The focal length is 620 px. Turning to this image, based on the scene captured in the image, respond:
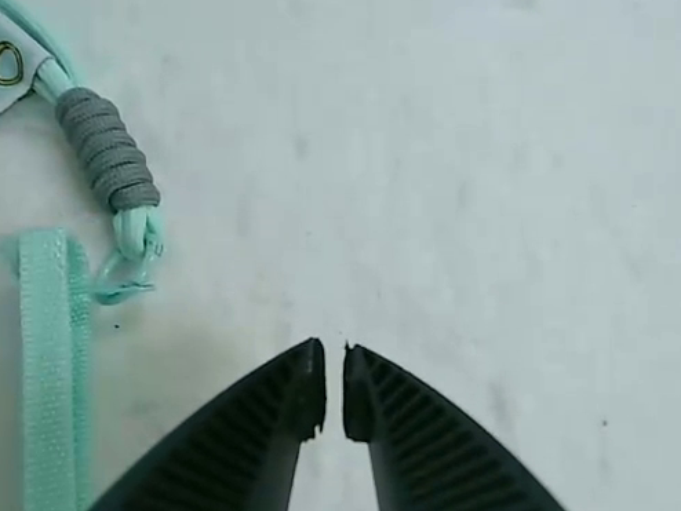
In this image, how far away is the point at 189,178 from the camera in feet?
0.66

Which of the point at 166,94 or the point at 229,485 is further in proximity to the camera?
the point at 166,94

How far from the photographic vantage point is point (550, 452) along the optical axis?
173 mm

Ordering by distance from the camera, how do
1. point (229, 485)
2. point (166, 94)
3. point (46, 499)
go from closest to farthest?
point (229, 485)
point (46, 499)
point (166, 94)

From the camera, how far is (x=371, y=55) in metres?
0.23

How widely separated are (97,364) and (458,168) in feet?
0.41

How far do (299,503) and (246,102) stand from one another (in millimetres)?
129

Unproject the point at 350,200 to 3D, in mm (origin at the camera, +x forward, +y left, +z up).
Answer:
(202, -3, 18)

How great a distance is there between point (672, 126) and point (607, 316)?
80mm

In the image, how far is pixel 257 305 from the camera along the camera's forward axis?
0.611 feet

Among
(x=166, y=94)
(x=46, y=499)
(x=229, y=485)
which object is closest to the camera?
(x=229, y=485)

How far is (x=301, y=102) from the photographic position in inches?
8.47

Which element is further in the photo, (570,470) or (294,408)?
(570,470)

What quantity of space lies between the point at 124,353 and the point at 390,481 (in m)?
0.11

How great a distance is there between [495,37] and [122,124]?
13.5 centimetres

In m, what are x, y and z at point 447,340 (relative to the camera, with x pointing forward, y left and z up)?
(0.185, -0.032, -0.026)

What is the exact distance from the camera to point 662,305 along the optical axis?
0.19m

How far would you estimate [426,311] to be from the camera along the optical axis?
0.19 metres

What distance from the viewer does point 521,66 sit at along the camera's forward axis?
8.93 inches

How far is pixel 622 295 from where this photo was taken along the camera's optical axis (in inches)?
7.62

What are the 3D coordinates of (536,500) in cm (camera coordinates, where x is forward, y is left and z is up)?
(8.7, -2.8, -3.5)

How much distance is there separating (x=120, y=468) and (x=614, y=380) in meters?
0.14

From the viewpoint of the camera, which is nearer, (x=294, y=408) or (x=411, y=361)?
(x=294, y=408)
